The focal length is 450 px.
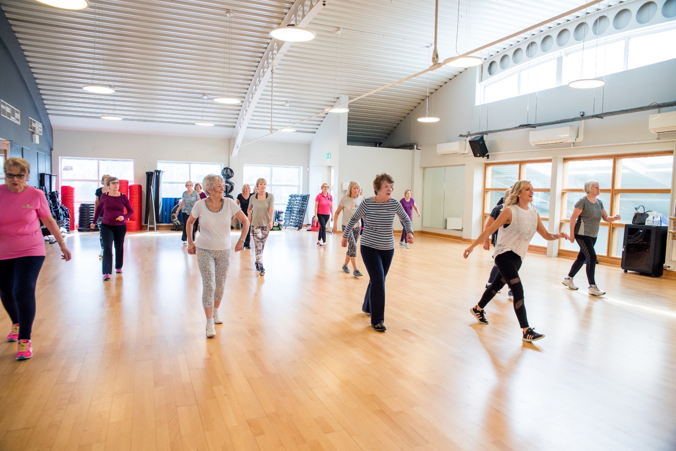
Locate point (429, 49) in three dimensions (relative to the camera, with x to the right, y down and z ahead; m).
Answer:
(2.42, -4.64, 11.84)

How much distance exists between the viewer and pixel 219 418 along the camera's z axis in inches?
102

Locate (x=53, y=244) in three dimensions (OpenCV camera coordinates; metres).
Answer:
(-6.75, 0.46, 10.69)

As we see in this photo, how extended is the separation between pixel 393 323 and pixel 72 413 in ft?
9.60

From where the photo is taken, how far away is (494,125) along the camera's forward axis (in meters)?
12.1

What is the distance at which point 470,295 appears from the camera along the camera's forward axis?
6.02 metres

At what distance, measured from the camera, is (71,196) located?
14297 mm

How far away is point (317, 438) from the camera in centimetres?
242

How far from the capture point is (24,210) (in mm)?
3320

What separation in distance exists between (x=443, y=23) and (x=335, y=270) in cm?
648

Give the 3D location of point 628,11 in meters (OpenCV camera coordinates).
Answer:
(5.65, -4.17, 8.78)

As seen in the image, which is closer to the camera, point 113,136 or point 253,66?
point 253,66

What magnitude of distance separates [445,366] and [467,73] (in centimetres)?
1134

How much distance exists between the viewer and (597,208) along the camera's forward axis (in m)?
6.03

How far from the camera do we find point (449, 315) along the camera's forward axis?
4988 millimetres

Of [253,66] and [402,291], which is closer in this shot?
[402,291]

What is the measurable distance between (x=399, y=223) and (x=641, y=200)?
7823 mm

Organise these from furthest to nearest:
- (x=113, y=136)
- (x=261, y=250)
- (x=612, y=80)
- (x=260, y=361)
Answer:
1. (x=113, y=136)
2. (x=612, y=80)
3. (x=261, y=250)
4. (x=260, y=361)

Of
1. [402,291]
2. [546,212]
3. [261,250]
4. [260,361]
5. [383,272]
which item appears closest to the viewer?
[260,361]

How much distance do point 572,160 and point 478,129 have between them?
2966 mm

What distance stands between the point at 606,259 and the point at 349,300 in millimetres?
6711

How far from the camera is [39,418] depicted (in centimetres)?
256
